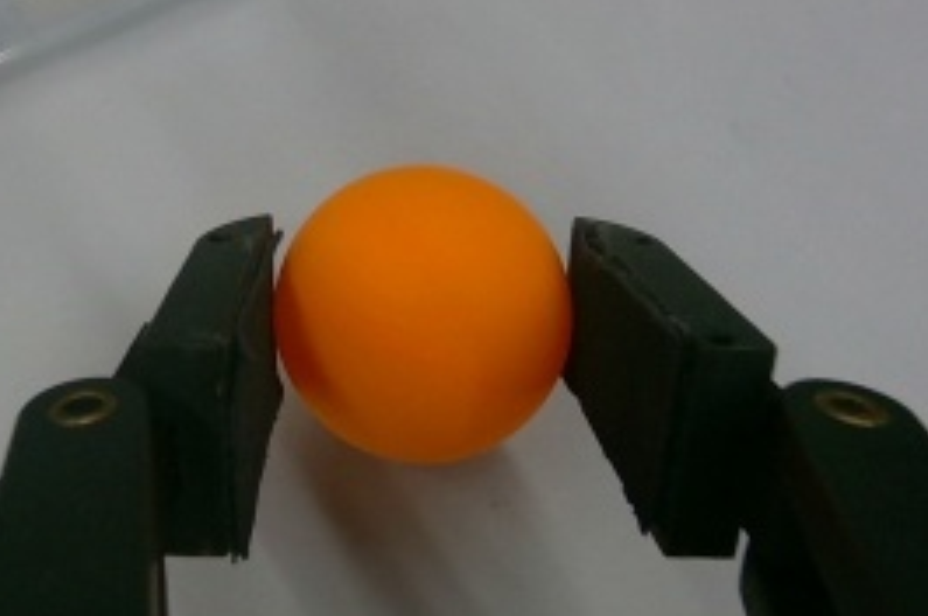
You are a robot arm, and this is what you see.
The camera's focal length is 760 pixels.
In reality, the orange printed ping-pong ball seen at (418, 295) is 3.2 centimeters wide.
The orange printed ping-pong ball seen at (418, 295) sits 7.3 centimeters from the camera.
